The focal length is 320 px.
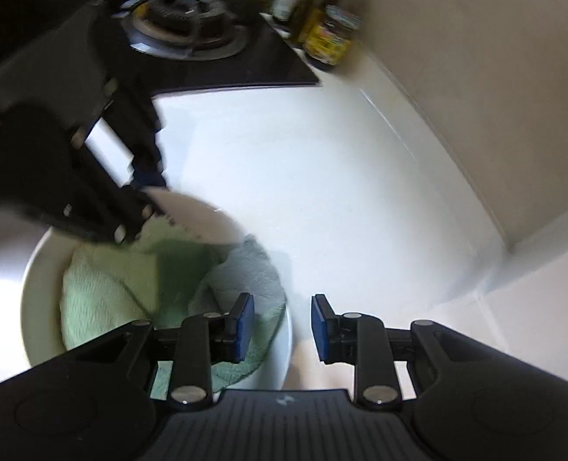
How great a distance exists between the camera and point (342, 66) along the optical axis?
16.01 inches

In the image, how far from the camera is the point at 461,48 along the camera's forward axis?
0.370 metres

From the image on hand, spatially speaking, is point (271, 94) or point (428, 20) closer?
point (271, 94)

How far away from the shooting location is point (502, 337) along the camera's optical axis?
294 mm

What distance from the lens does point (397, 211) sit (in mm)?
308

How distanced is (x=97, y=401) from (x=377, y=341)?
0.067 meters

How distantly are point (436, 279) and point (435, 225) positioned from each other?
0.065 metres

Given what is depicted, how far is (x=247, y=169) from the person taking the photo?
0.252m

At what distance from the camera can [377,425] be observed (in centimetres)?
4.7

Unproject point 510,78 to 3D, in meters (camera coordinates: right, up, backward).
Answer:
(0.312, 0.206, -0.331)

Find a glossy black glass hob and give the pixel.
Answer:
[224, 66]

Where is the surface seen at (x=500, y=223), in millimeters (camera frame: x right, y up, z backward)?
(314, 8, -398)

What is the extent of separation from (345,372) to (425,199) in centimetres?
21.7

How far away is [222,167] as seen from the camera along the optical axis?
24.4cm

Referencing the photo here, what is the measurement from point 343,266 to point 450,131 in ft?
1.053

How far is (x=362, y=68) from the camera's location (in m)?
0.428

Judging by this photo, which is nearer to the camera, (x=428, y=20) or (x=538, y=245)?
(x=538, y=245)

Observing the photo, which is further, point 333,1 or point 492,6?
point 333,1
